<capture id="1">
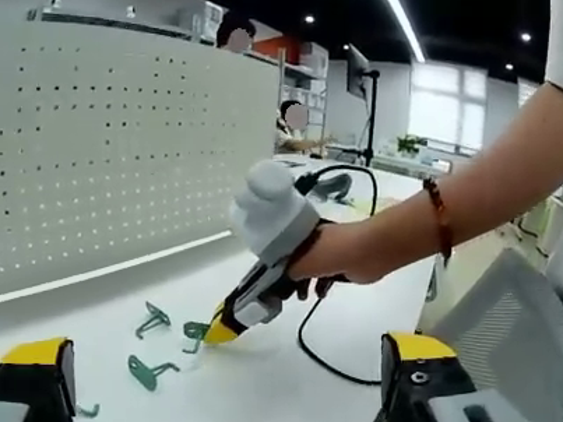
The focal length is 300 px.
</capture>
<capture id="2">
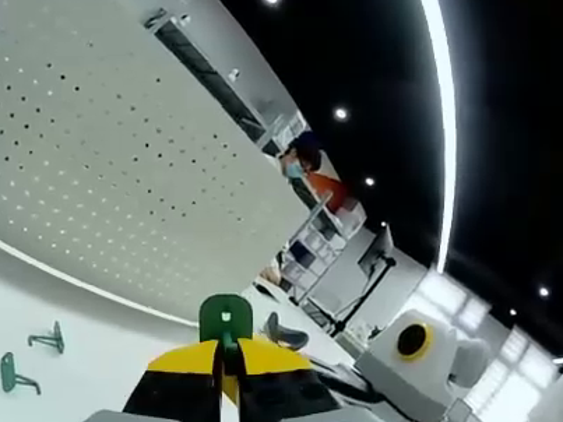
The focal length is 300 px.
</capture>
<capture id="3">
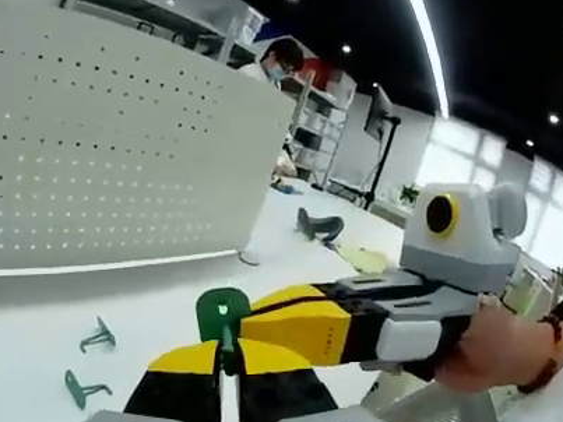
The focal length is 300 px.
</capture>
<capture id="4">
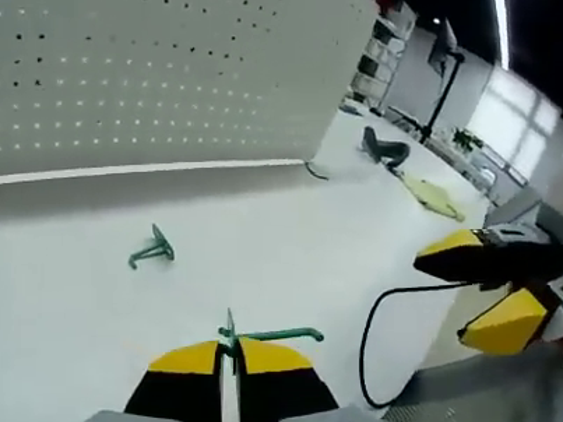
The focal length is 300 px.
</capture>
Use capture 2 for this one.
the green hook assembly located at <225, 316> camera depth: 0.13 meters.
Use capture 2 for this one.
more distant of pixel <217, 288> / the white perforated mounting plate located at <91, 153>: Pixel <217, 288>.
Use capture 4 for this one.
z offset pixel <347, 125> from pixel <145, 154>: 0.79 meters.
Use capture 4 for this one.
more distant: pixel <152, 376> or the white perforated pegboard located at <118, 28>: The white perforated pegboard located at <118, 28>.
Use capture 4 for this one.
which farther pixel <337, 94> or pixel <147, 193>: Pixel <337, 94>.
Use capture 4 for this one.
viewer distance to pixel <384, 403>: 0.24 meters.
